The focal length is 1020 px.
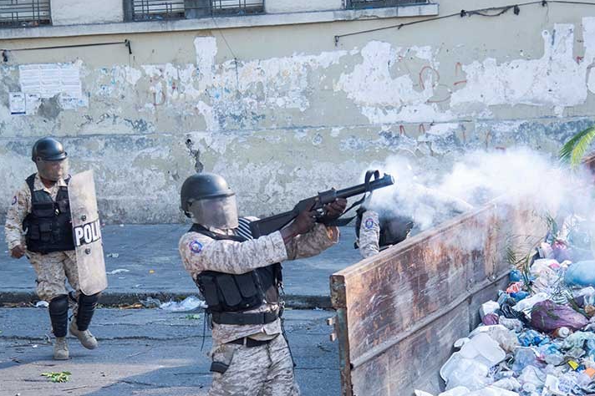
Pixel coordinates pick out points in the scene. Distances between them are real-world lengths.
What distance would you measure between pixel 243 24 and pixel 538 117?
3.73 meters

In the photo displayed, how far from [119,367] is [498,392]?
3185 mm

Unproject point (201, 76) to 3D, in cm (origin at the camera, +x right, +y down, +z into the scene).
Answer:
(-121, -154, 1286)

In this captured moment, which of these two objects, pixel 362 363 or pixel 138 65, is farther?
pixel 138 65

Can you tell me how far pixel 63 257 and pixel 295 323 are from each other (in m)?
2.09

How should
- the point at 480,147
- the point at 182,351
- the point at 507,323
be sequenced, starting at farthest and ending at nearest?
1. the point at 480,147
2. the point at 182,351
3. the point at 507,323

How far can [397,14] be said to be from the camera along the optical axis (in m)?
12.4

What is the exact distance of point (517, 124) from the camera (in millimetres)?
12286

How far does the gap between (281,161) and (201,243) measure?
8192mm

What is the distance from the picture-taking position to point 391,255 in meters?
5.22

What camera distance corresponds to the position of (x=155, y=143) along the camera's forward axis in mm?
12950

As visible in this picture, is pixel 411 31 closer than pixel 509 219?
No

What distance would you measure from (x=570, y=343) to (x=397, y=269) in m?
1.54

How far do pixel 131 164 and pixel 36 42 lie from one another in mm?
2039

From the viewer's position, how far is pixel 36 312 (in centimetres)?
936

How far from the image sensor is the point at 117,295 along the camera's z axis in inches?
377

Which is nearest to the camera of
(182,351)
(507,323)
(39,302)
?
(507,323)

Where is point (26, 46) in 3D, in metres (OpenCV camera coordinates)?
(-3.54, -1.99, 13.10)

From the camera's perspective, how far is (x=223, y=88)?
1284 cm

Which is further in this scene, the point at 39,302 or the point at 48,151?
the point at 39,302

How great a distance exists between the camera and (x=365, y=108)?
1263cm

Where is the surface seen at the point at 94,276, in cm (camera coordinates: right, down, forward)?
(-157, 61, 775)

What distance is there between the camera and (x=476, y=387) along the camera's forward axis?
5.70 metres
